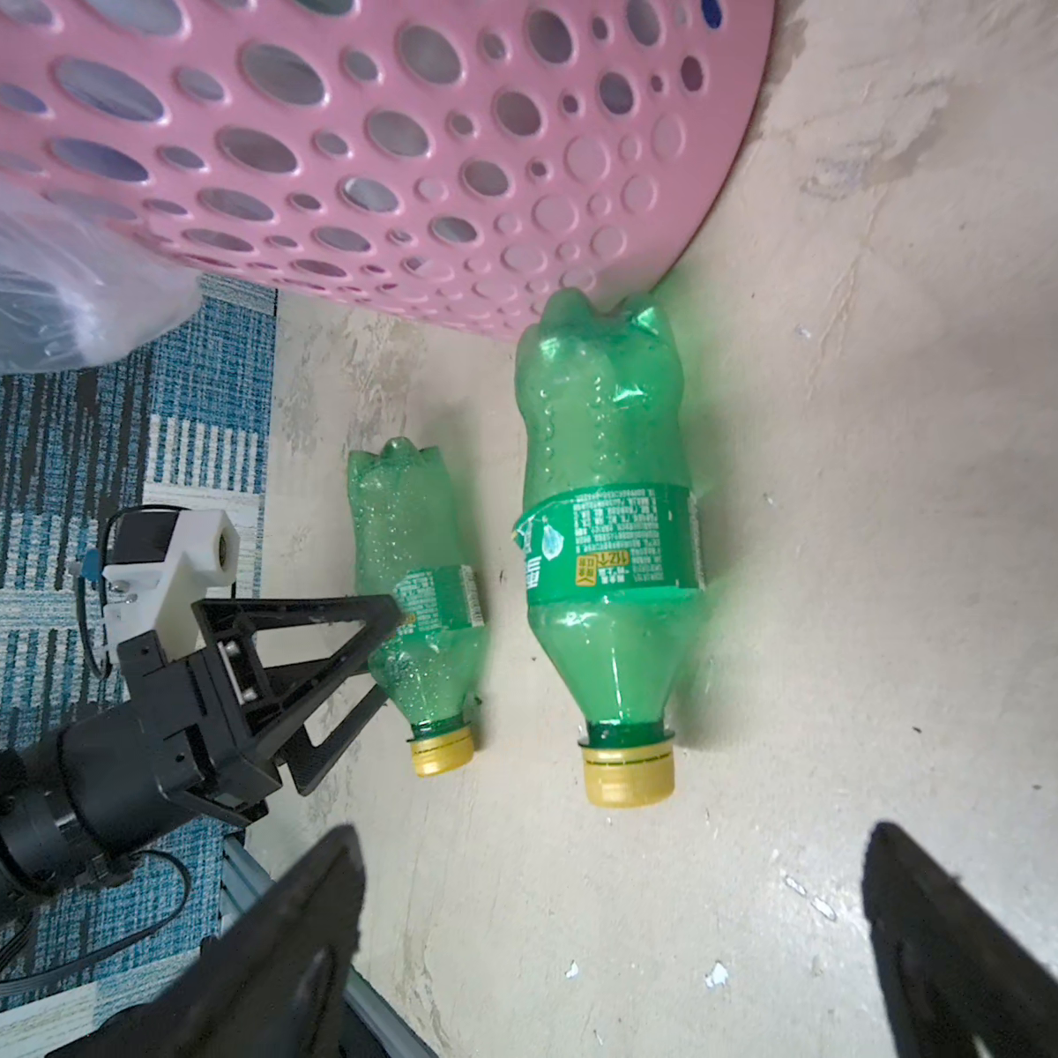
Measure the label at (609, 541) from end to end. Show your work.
Actual size ~ 5.7 cm
Endpoints: (523, 550), (697, 532)
Size in pixels = sqrt((697 - 523)**2 + (550 - 532)**2) = 175 px
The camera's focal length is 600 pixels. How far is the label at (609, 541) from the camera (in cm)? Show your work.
Depth = focal length * actual size / size in pixels = 600 * 5.7 / 175 = 19.5 cm
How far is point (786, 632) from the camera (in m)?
0.196
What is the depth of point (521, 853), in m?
0.287
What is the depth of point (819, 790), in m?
0.184
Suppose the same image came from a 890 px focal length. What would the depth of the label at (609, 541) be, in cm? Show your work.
Depth = focal length * actual size / size in pixels = 890 * 5.7 / 175 = 29.0 cm
